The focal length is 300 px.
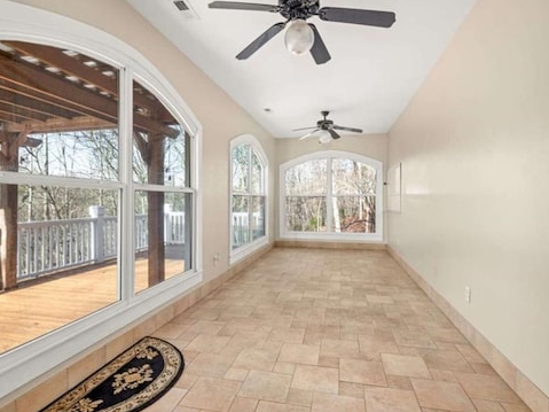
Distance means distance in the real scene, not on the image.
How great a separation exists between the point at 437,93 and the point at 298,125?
3325 mm

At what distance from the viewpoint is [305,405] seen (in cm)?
181

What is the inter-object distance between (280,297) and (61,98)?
3.00 meters

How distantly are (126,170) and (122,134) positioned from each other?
0.29m

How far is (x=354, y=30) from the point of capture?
283 cm

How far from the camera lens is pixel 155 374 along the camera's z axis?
2.12 metres

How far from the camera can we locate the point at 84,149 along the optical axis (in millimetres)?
2185

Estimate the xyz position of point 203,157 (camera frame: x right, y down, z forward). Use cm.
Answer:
(-90, -61, 382)

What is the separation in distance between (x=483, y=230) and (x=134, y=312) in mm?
2878

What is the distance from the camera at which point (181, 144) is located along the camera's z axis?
3472 mm

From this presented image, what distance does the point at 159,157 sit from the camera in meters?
3.06

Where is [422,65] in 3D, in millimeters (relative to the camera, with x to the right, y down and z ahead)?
(1741, -1651, 3568)

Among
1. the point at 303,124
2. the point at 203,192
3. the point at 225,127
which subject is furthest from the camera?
the point at 303,124

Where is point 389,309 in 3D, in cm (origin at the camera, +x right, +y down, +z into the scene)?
(127, 114, 338)

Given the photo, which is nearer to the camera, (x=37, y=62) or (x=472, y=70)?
(x=37, y=62)

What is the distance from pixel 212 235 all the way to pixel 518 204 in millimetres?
3271

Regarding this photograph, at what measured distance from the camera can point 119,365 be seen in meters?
2.23

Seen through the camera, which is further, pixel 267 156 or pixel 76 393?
pixel 267 156

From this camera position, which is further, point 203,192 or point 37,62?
point 203,192

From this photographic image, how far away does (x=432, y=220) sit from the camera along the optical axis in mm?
3584

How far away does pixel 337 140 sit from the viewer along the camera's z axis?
7535 mm

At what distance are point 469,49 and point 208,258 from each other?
11.5ft

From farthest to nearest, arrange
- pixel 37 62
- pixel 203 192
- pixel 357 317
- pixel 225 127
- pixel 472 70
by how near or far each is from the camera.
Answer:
pixel 225 127 → pixel 203 192 → pixel 357 317 → pixel 472 70 → pixel 37 62
